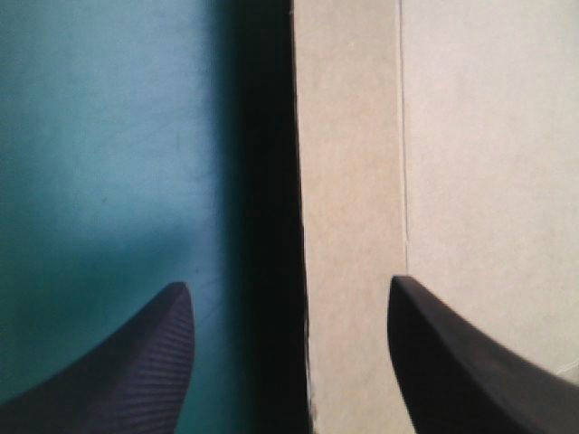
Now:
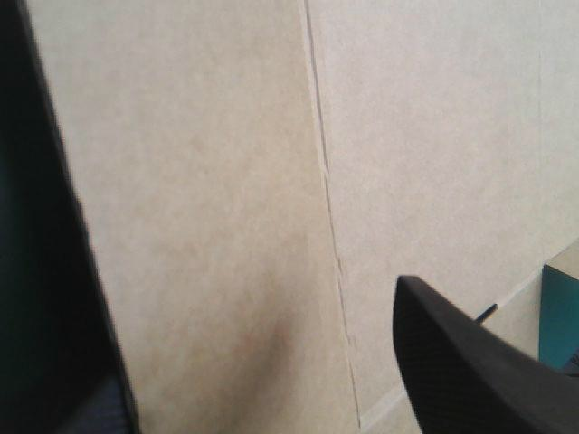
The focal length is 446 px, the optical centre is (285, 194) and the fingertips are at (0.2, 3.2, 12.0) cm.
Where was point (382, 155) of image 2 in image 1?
[447, 236]
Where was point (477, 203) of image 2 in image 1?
[524, 287]
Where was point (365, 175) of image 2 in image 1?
[433, 248]
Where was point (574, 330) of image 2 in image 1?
out of view
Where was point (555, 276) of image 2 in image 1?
out of view
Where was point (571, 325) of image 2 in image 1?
out of view
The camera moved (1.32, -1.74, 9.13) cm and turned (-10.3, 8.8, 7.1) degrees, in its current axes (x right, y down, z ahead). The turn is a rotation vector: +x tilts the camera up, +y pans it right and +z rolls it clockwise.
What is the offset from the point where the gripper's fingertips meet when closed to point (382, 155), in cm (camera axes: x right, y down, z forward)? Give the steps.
Same point in image 1: (447, 236)
Lens distortion: small
Corrected for the turn = (447, 236) rotated by (10.3, -8.8, -7.1) degrees = (372, 140)
Shift in y = 140 - 155 = -15 px
Pixels from centre = 140 - 194 = -54 px
Depth = (focal length · move down - pixels from centre · move ahead) / shift = (446 · (-1.74) - (-54) · 9.13) / (-15) = (-776.04 - (-493.02)) / (-15) = -283.02 / (-15) = 18.9 cm
Right of the camera = (x - centre x) · depth / focal length = (382 - 285) · 18.9 / 446 = 4.1 cm
Down from the camera = (y - centre y) · depth / focal length = (155 - 194) · 18.9 / 446 = -1.7 cm
Offset = (right, down, depth) - fingertips = (4.1, -1.7, 18.9) - (0.2, 3.2, 12.0) = (3.9, -4.9, 6.9) cm
Is that point where the fingertips would close? no
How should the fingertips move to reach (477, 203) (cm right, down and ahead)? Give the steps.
Same point in image 1: (524, 287)
Lens distortion: small
Corrected for the turn = (524, 287) rotated by (10.3, -8.8, -7.1) degrees = (443, 179)
Shift in x = 443 - 477 = -34 px
Pixels from centre = 443 - 285 = 158 px
Depth = (focal length · move right - pixels from centre · move ahead) / shift = (446 · 1.32 - 158 · 9.13) / (-34) = (588.72 - 1442.54) / (-34) = -853.82 / (-34) = 25.1 cm
Right of the camera ≈ 10.6 cm
Down from the camera ≈ 0.5 cm
Offset = (right, down, depth) - fingertips = (10.6, 0.5, 25.1) - (0.2, 3.2, 12.0) = (10.4, -2.7, 13.1) cm
Is that point where the fingertips would close? no
